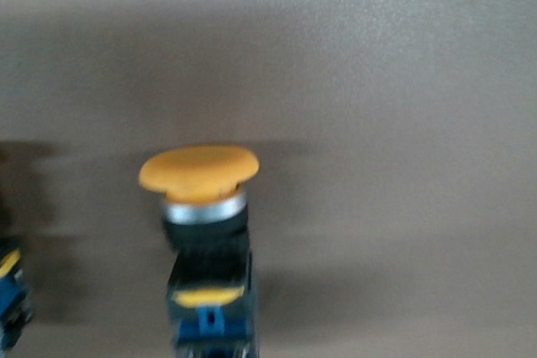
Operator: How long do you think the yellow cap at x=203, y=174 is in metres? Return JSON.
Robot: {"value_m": 0.037}
